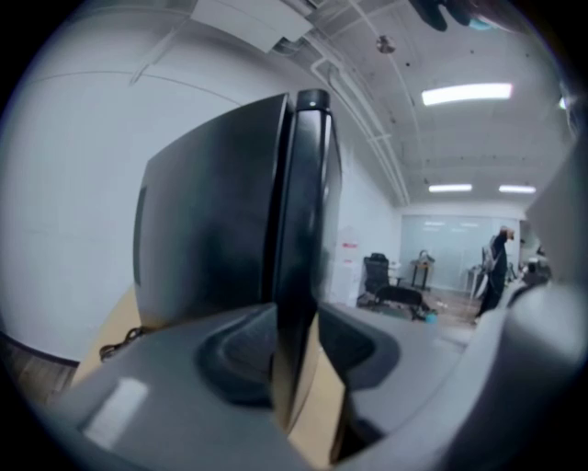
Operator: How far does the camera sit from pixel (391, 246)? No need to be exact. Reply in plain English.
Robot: I'd say 14 feet.
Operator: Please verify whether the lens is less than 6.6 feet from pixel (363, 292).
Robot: No.
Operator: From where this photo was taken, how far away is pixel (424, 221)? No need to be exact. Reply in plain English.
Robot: 12 feet from the camera.
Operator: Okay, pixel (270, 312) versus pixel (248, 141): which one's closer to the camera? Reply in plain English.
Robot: Pixel (270, 312), it seems.
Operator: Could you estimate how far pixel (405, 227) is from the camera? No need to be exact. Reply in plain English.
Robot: Roughly 14 feet from the viewpoint.
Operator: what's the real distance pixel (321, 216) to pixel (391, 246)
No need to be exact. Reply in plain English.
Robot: Around 17 feet.
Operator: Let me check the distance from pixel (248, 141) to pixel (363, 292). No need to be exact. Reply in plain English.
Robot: About 10 feet, straight-line.
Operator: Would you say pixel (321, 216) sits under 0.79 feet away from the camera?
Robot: Yes.
